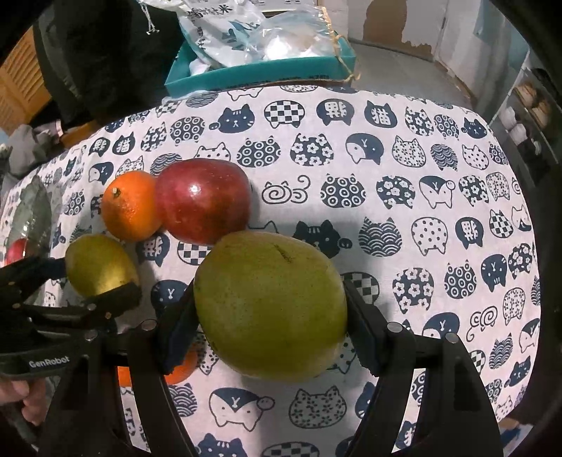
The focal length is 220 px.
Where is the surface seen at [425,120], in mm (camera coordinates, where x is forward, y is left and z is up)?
(181, -179, 124)

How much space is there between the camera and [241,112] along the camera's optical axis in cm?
20.6

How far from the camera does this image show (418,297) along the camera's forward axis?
0.140 metres

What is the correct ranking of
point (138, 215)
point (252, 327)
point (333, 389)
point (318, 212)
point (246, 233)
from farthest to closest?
1. point (318, 212)
2. point (138, 215)
3. point (333, 389)
4. point (246, 233)
5. point (252, 327)

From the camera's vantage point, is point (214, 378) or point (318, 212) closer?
point (214, 378)

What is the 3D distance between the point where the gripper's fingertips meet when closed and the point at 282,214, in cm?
7.0

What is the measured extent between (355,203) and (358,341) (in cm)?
12.7

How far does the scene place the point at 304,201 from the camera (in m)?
0.182

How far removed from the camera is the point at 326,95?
196 millimetres

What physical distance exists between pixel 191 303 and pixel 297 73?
0.380 metres

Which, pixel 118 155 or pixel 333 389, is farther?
pixel 118 155

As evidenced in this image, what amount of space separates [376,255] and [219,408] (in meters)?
0.174

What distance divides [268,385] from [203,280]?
0.105 meters

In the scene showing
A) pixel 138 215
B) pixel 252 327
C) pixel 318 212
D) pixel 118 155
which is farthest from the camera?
pixel 118 155

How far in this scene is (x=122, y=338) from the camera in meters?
0.063

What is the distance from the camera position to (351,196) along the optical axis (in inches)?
7.01

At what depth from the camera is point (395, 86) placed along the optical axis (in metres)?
0.779

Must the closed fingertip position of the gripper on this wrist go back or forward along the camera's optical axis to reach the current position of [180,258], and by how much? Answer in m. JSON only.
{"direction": "forward", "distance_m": 0.045}

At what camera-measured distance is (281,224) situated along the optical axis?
0.178m

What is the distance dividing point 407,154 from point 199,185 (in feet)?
0.649

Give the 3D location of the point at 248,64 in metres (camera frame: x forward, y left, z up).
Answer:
(0.283, 0.038, 0.269)

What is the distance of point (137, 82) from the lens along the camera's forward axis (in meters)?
0.426

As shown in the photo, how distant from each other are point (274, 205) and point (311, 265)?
10.8cm

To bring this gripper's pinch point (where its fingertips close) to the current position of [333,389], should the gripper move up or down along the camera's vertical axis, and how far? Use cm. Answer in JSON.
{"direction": "down", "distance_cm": 8.0}

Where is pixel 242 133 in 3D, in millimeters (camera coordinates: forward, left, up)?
(205, 29, 95)

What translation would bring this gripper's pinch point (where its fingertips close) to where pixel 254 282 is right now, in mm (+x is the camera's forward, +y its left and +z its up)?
(-54, 7, 17)

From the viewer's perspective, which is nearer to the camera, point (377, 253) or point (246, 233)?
point (246, 233)
